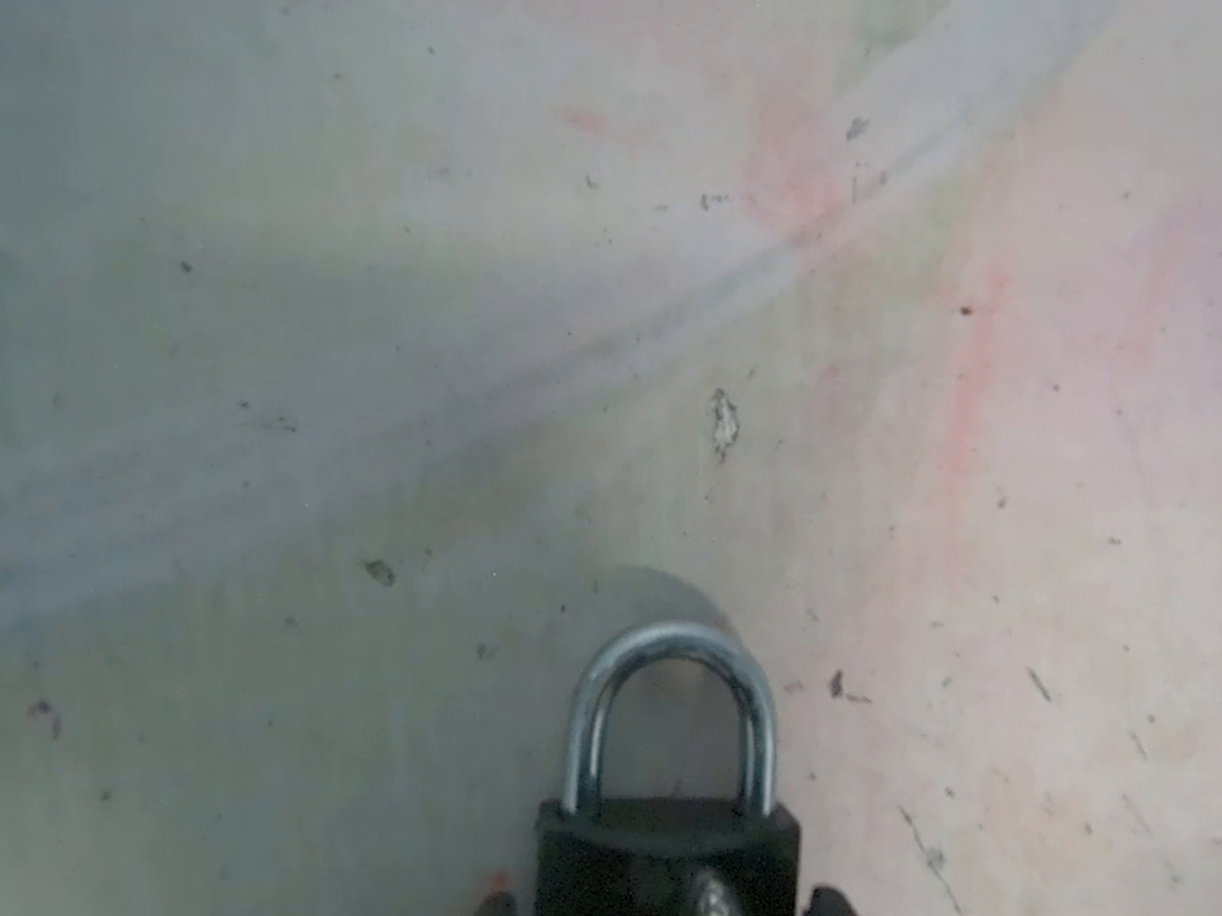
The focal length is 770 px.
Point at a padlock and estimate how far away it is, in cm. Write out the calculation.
Position in the image: (666, 893)
Opposite edges: (538, 850), (797, 866)
Size in the image = sqrt((797 - 538)^2 + (866 - 850)^2) = 259 px
True size ≈ 3.1 cm
Depth = focal length * true size / size in the image = 770 * 3.1 / 259 = 9.2 cm
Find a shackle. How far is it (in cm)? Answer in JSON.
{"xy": [651, 643], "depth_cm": 10.0}
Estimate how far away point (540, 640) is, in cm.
10.1
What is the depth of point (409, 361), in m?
0.100
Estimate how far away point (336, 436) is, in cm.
9.9
